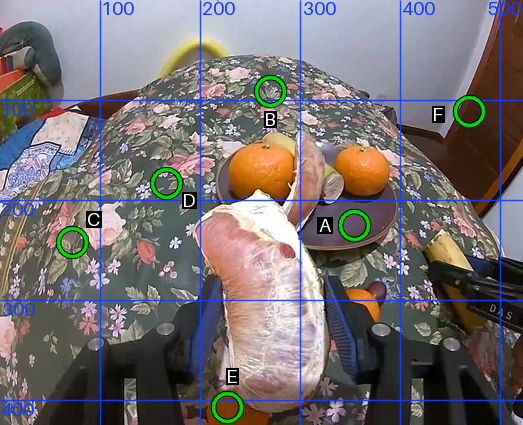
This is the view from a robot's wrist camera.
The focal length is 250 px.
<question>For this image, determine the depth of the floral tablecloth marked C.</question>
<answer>approx. 170mm</answer>
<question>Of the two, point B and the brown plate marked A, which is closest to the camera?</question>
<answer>the brown plate marked A</answer>
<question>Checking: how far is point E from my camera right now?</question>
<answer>approx. 100mm</answer>
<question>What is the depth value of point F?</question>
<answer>approx. 1408mm</answer>
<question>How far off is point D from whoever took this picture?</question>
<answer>approx. 245mm</answer>
